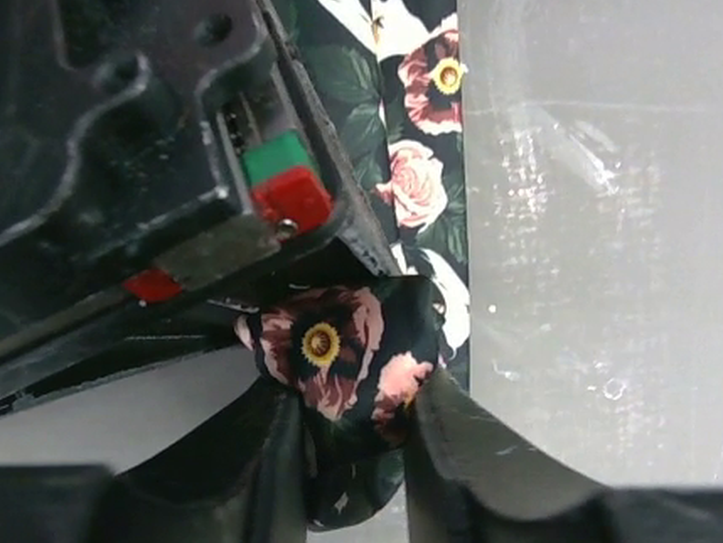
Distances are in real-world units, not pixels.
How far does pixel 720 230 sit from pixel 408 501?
9.6 cm

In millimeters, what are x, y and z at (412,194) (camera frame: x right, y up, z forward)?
(11, 17, 142)

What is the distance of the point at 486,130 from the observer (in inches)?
5.80

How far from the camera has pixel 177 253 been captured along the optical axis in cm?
5.6

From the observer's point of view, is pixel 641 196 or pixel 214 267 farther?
pixel 641 196

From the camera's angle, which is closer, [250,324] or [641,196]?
[250,324]

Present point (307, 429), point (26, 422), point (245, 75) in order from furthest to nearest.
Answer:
point (26, 422) → point (307, 429) → point (245, 75)

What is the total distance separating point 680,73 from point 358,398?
0.337 ft

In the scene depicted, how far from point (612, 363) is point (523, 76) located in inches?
2.82

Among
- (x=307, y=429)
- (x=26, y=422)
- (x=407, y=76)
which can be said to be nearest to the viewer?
(x=307, y=429)

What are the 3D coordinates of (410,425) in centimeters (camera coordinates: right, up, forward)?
(0.8, -2.6, 11.1)

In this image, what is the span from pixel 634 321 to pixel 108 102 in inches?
5.51

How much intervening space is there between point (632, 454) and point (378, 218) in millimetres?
90

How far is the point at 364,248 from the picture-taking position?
0.355 feet

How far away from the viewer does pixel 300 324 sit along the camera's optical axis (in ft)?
0.383

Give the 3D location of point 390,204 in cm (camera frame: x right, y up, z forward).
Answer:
(0.6, 1.4, 14.1)

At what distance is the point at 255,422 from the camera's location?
96mm

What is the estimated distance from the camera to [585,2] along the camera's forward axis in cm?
14.2

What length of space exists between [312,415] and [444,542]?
0.144 feet

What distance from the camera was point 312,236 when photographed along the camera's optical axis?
6.4 cm

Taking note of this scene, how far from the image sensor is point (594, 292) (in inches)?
6.15

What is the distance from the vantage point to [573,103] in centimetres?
14.7

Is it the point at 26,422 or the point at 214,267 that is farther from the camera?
the point at 26,422
